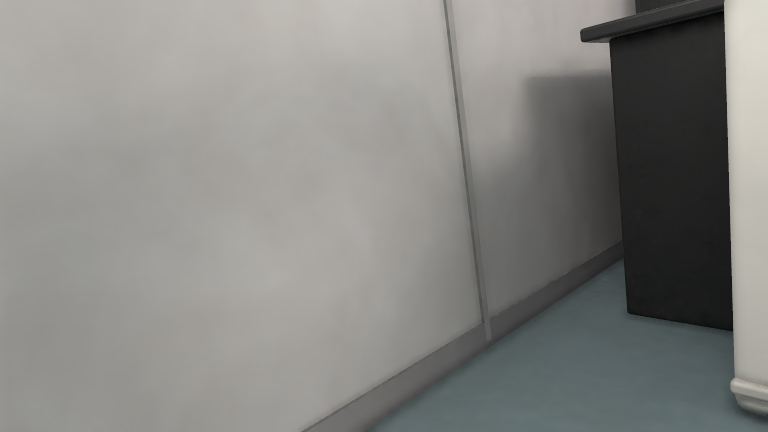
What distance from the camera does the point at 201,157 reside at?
88.2 cm

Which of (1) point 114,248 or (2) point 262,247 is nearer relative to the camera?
(1) point 114,248

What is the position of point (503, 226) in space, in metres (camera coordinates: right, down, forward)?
(0.373, 0.033, 1.519)

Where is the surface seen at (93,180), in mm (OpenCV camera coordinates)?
(-460, -56, 769)

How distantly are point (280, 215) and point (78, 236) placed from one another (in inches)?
14.01

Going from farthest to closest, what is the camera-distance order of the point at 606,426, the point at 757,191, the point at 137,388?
1. the point at 606,426
2. the point at 757,191
3. the point at 137,388

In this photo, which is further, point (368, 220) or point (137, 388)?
point (368, 220)

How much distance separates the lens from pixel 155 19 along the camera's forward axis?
2.703 ft

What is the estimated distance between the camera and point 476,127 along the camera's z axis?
141.5cm

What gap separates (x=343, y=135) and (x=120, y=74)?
45.7 cm

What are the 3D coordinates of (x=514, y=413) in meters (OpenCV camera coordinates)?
(0.302, 0.457, 1.126)

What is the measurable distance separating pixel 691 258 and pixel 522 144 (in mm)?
585

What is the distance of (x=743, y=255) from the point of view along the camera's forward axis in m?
0.941

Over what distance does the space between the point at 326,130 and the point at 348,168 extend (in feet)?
0.330

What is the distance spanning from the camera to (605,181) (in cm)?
199.1

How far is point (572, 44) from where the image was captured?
177.8cm

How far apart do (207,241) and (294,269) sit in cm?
19.7

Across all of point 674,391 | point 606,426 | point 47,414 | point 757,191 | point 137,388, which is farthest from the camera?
point 674,391

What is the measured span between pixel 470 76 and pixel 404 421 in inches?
36.99

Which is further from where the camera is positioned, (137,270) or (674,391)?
(674,391)

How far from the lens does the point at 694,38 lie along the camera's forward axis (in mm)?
1256

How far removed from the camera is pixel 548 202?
1695mm

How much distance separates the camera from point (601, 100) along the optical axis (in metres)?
1.947
